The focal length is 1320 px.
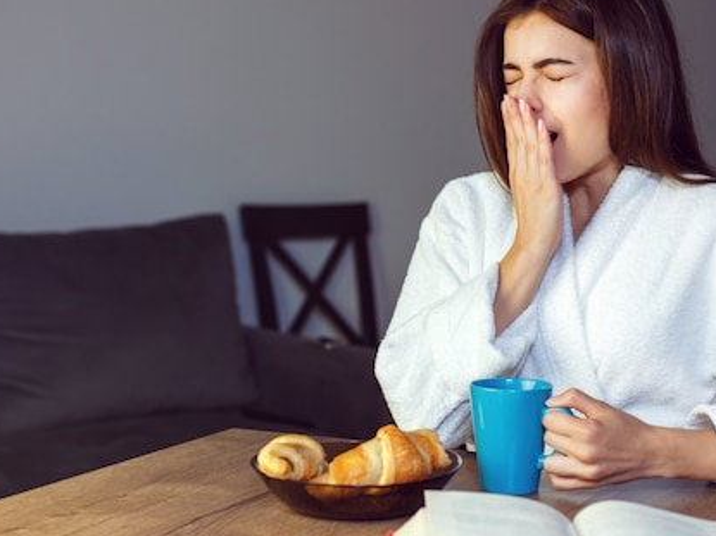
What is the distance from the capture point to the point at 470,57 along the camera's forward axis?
4.03 metres

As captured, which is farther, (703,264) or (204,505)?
(703,264)

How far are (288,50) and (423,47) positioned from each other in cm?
48

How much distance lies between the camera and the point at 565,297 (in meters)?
1.55

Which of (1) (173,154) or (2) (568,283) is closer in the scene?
(2) (568,283)

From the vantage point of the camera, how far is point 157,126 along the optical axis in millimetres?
3432

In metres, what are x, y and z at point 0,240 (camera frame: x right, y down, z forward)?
(-0.79, -0.06, 2.97)

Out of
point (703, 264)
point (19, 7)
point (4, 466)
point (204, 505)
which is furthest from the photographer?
point (19, 7)

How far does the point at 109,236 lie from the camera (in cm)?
310

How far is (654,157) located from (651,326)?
208mm

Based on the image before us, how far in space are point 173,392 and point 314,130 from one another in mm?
1032

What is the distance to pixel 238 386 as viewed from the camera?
3.09 meters

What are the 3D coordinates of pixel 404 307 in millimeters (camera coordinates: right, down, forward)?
(58, 49, 1641)

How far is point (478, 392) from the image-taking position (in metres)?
1.20

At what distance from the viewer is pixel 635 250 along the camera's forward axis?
5.14ft

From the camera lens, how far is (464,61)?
4019mm

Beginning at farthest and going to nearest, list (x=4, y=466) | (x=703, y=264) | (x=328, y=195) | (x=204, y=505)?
(x=328, y=195)
(x=4, y=466)
(x=703, y=264)
(x=204, y=505)

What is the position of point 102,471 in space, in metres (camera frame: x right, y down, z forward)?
(-0.26, 0.21, 1.38)

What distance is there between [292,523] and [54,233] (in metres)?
2.01

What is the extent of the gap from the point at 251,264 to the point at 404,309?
6.54ft

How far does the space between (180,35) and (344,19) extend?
527 millimetres

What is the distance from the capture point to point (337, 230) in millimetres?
3728

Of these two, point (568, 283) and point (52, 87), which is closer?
point (568, 283)
